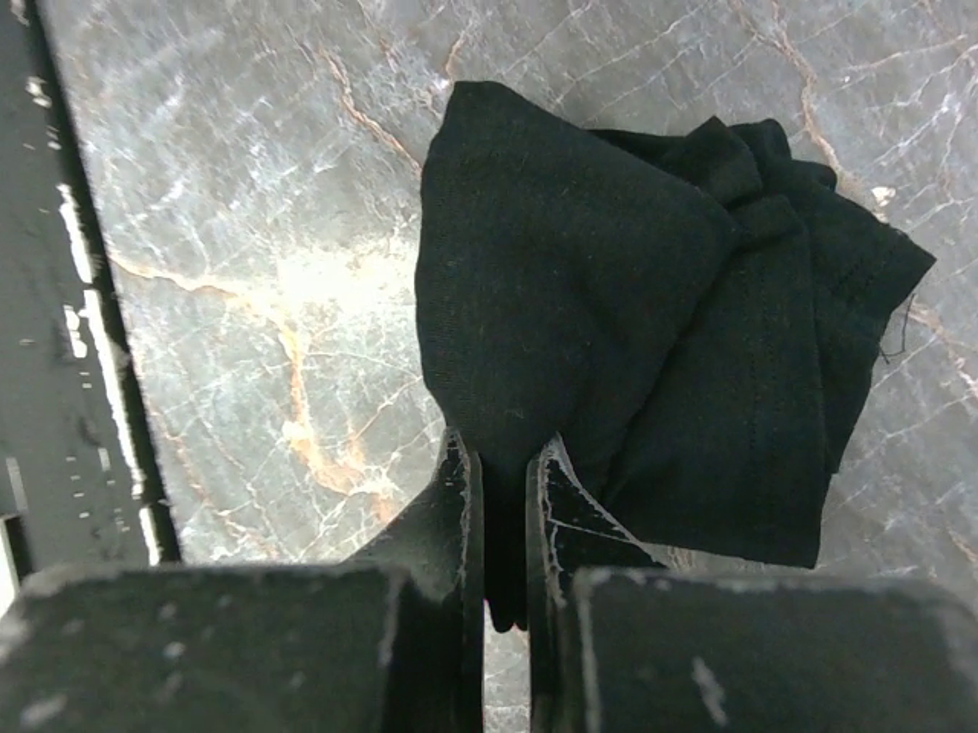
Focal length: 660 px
What advance is still needed to bring the fingertips level with the fabric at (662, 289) (millimetres)? Leave out the unit.
26
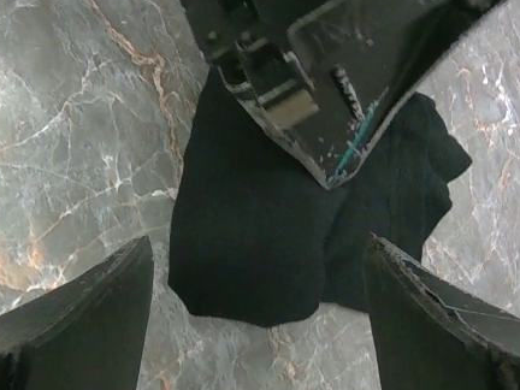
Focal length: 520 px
What advance is still needed to bring the fingertips level with the fabric at (267, 232) (millimetres)? Leave out the unit.
21
